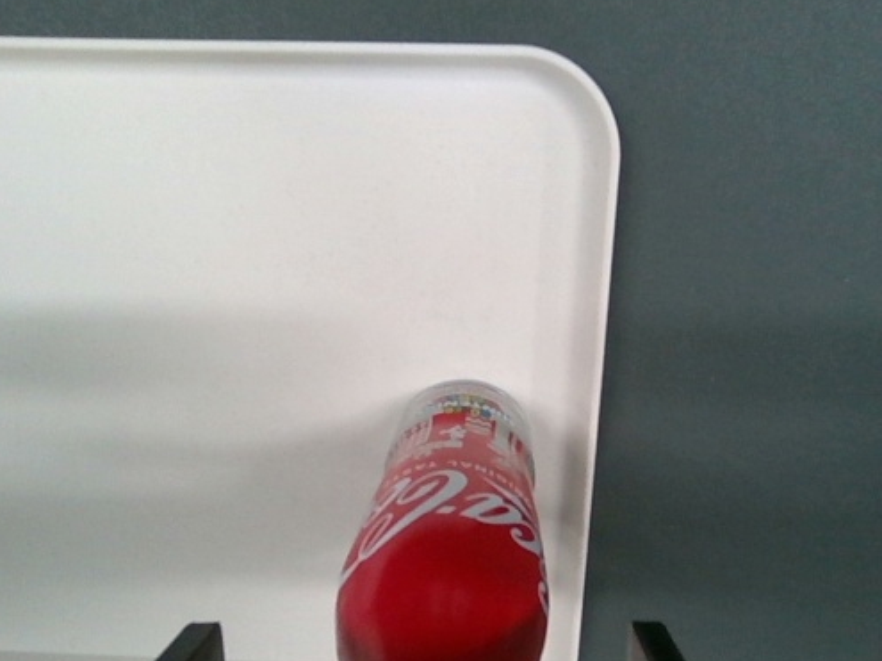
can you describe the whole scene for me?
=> a red coca-cola container with white lettering is near the right side of a white tray with a raised rim and rounded corner. the tray sits on a dark grey-green surface, and soft shadows fall across it. two dark gripper tips poke in at the bottom edge of the view.
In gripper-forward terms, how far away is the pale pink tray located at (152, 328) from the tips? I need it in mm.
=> 114 millimeters
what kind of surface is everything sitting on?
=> it's a plain, dark grey-green surface.
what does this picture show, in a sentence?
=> a red coca-cola container over a white tray on a dark surface, with the tips of a gripper just visible at the bottom.
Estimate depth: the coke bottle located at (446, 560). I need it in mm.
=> 147 millimeters
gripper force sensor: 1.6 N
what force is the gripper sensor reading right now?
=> 1.6 N
